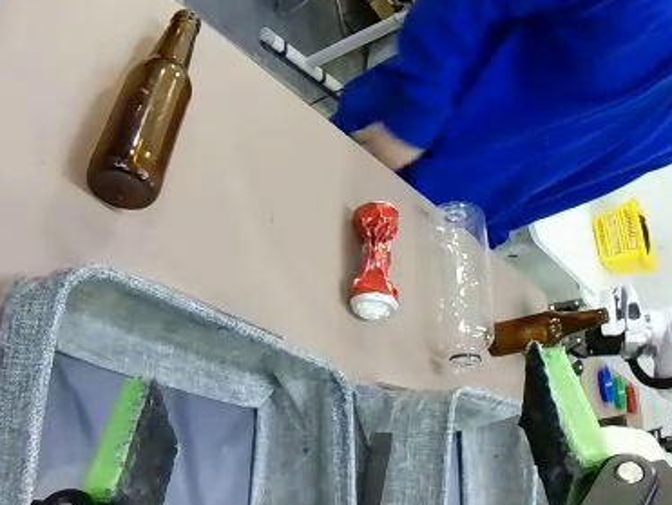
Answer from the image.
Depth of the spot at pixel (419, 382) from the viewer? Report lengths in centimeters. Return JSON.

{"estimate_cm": 77.1}

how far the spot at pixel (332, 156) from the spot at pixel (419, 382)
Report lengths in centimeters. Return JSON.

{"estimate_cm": 28.6}

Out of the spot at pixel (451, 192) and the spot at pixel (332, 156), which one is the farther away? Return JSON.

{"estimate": "spot at pixel (451, 192)"}

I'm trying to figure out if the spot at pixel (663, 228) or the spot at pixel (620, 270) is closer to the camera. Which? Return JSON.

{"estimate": "spot at pixel (620, 270)"}

